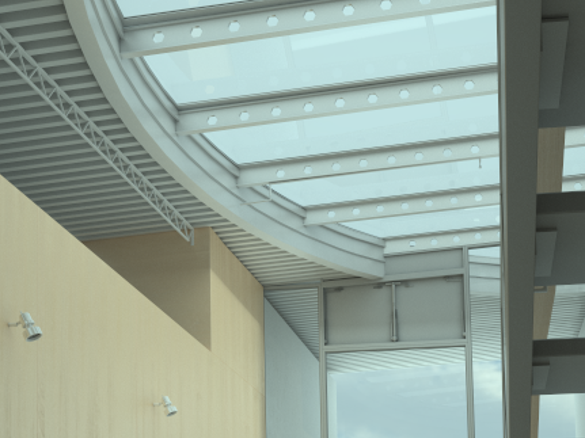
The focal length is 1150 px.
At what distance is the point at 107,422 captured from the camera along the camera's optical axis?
367 inches

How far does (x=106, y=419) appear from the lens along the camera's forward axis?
930 centimetres

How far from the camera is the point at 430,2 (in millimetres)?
9457

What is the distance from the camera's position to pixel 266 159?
1288cm

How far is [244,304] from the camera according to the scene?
1487 cm

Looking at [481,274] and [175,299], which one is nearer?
[175,299]

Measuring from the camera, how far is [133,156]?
1128 centimetres

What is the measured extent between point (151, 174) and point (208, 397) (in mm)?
2529

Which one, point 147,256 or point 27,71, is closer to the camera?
point 27,71

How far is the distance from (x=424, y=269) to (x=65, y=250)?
783cm

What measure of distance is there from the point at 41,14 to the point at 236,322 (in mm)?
6377

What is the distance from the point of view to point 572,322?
1528cm

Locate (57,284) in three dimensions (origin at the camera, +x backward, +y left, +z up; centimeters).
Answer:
(-861, 169, -49)

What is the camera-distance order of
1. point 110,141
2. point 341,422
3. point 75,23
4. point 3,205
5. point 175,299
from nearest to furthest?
1. point 3,205
2. point 75,23
3. point 110,141
4. point 175,299
5. point 341,422

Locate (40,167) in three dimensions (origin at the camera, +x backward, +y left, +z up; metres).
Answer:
(-11.40, 2.33, 0.42)

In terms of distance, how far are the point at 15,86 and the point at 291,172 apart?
3899 mm

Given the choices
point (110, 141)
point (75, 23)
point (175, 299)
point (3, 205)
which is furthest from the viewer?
point (175, 299)

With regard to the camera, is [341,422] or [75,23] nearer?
[75,23]

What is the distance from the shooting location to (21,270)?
314 inches

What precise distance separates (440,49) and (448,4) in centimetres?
121

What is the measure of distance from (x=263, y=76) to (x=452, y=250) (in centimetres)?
575

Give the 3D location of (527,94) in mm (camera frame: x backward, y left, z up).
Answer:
(-1757, -346, 179)

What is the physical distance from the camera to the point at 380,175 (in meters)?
13.6
